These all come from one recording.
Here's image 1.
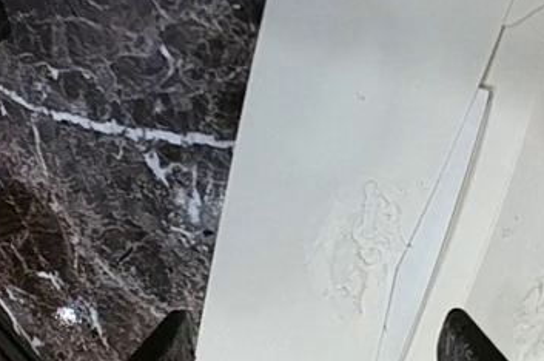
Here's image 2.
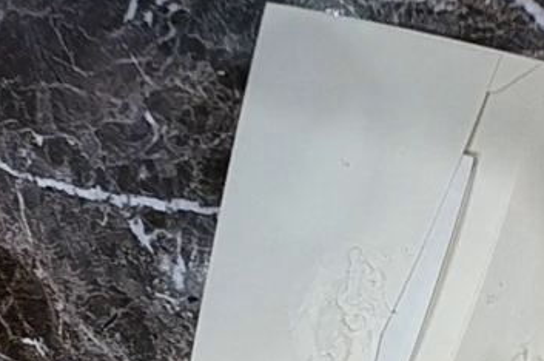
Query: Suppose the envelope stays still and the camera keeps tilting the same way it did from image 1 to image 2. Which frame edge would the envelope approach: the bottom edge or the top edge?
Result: The bottom edge
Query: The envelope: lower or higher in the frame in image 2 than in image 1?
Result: Lower
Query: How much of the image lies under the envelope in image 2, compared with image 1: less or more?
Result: Less
